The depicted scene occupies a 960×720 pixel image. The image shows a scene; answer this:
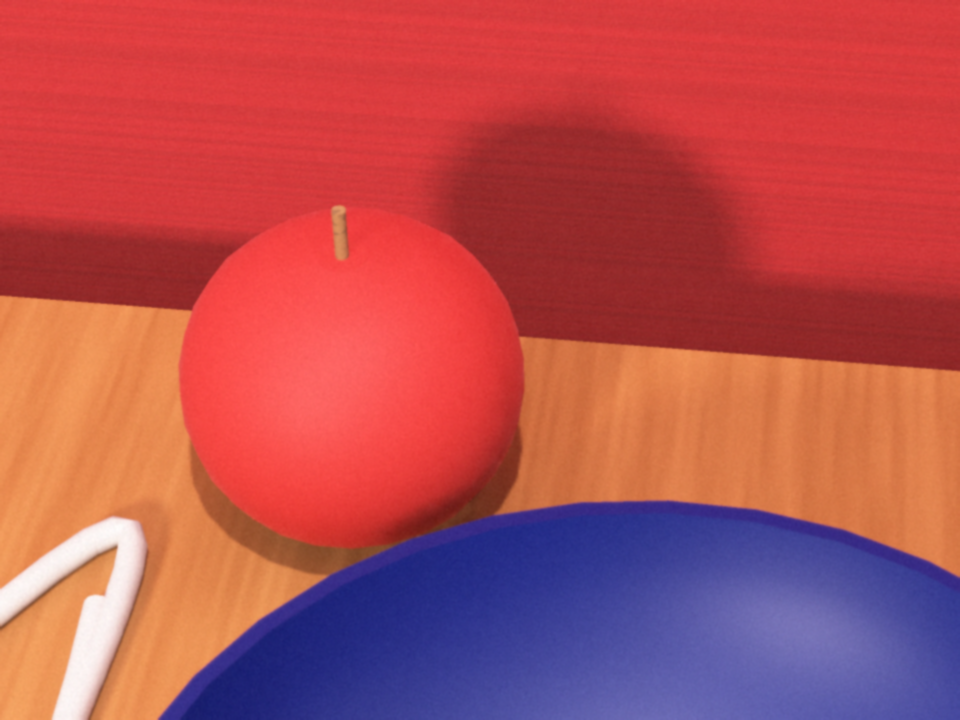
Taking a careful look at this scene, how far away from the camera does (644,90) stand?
0.502 metres

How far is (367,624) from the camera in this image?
381mm

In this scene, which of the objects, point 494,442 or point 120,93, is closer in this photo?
point 494,442

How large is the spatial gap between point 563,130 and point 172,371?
10.3cm

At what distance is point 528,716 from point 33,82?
211 mm

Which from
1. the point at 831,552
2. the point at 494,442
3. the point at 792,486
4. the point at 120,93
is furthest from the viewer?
the point at 120,93

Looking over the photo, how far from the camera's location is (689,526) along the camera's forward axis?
1.271 feet

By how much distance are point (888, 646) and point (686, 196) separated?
16.2 centimetres

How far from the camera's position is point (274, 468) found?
15.90 inches

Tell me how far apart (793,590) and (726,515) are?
0.054 ft

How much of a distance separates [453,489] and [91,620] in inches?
2.71

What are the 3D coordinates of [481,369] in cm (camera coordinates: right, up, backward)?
(0.0, -0.2, -40.8)

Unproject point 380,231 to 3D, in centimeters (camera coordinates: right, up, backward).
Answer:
(-1.8, 2.3, -41.5)

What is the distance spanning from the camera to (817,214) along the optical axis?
1.698 feet

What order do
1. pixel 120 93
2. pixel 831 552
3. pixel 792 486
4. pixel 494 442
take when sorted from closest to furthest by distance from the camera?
1. pixel 831 552
2. pixel 494 442
3. pixel 792 486
4. pixel 120 93

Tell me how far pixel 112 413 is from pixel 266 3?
0.098 metres

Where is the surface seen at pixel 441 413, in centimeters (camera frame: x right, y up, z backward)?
(-0.7, -0.9, -40.2)

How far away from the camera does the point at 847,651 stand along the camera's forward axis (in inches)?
15.14

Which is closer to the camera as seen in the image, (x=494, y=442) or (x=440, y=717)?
(x=440, y=717)

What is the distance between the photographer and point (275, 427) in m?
0.400

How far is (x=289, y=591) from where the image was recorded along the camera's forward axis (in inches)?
16.88

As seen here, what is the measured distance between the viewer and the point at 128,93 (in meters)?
0.522

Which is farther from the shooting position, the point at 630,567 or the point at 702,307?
the point at 702,307
